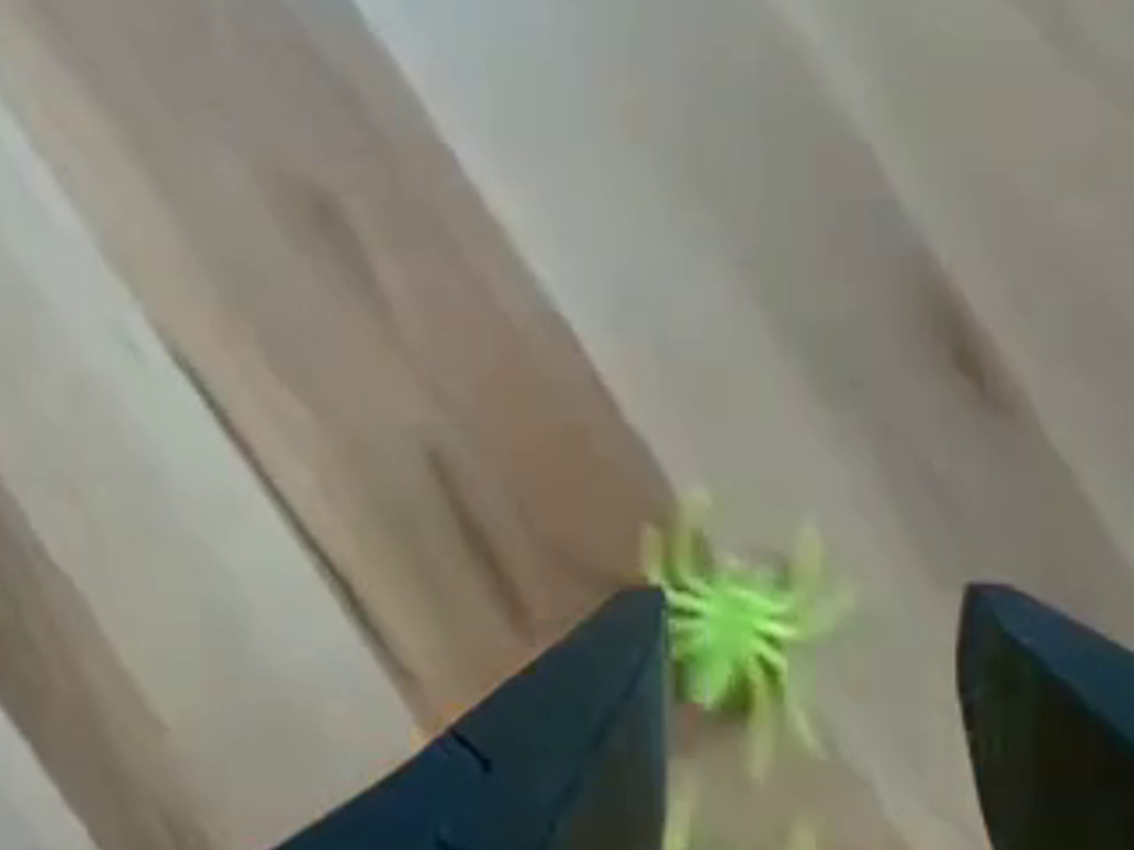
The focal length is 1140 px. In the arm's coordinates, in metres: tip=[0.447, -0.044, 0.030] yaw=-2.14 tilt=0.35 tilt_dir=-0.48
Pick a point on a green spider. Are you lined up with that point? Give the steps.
Green spider: at (736, 634)
Where the gripper would land: (812, 578)
Offset right in the picture ≈ -0.010 m
Offset up in the picture ≈ -0.007 m
Picture right, in the arm's axes = (cos(yaw), sin(yaw)) = (cos(-2.14), sin(-2.14)) = (-0.539, -0.842)
Picture up, in the arm's axes = (-sin(yaw), cos(yaw)) = (0.842, -0.539)
Move = offset right × picture right + offset up × picture up = -0.010 × (-0.539, -0.842) + (-0.007) × (0.842, -0.539) = (-0.001, 0.012) m
Goal = tip + move = (0.447, -0.044) + (-0.001, 0.012) = (0.446, -0.032) m
Distance to move = √((-0.001)² + 0.012²) = 0.012 m
Lined up (within 0.02 m)? 0.012 < 0.02, so yes
